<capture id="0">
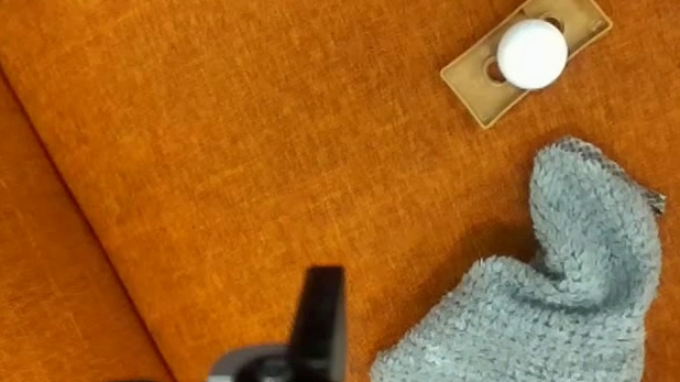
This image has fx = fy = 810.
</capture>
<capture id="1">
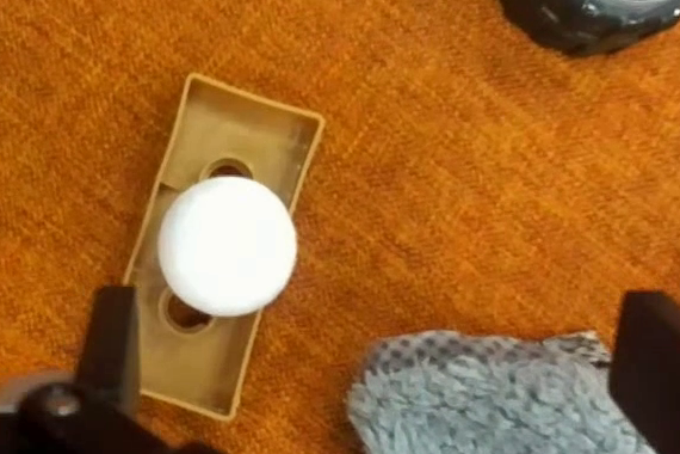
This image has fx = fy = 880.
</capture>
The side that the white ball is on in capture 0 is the right.
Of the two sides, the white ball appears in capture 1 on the left.
